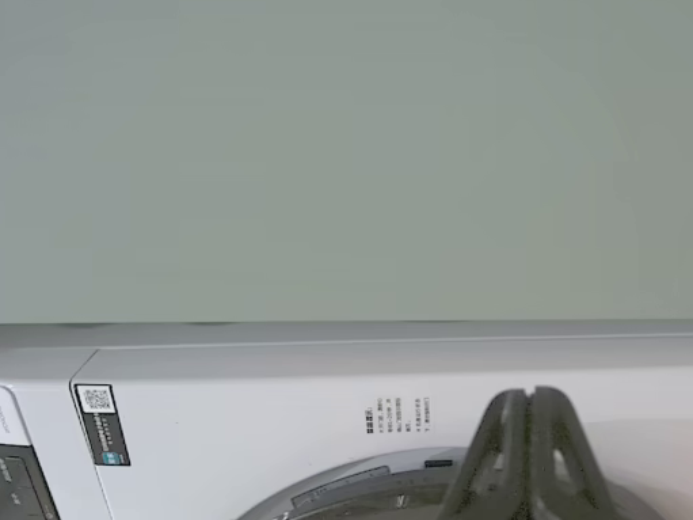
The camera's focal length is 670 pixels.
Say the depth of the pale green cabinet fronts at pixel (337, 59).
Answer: approx. 446 mm
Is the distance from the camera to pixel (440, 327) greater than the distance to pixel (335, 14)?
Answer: yes
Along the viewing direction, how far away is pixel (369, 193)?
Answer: approx. 468 mm
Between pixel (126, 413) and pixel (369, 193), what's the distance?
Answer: approx. 239 mm
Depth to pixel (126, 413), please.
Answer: approx. 524 mm
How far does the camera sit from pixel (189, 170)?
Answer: approx. 477 mm
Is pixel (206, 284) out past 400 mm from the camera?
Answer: yes
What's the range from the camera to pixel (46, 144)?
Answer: approx. 482 mm
